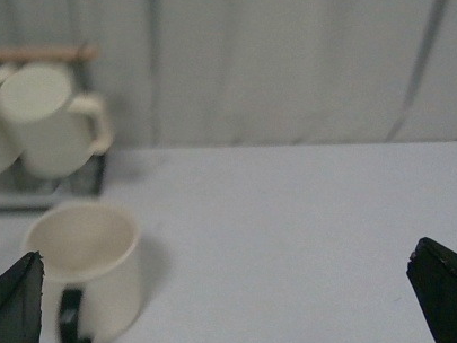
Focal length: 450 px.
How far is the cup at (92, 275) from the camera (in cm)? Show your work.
Actual span ~ 12.3 cm
Endpoints: (68, 203), (114, 337)
Span in pixels = sqrt((114 - 68)**2 + (337 - 203)**2) = 142 px
Depth = focal length * actual span / span in pixels = 450 * 12.3 / 142 = 39.0 cm
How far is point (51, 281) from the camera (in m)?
0.335
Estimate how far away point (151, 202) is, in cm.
54.4
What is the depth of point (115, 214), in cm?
40.2
